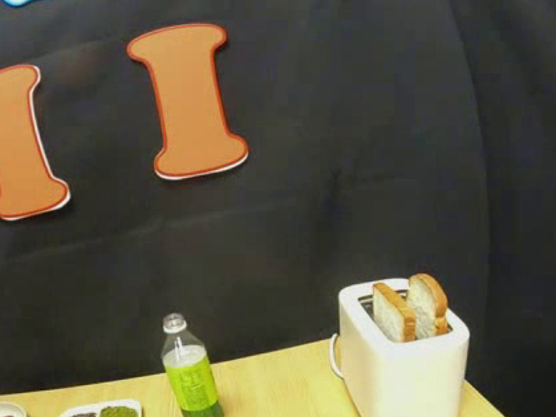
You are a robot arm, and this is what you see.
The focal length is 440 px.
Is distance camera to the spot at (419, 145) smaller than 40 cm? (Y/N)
N.
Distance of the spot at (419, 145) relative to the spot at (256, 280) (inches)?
17.2
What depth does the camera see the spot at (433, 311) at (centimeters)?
45.0
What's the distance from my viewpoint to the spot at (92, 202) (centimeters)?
70.2
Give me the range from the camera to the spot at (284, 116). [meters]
0.753
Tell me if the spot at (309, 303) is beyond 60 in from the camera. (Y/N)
N.
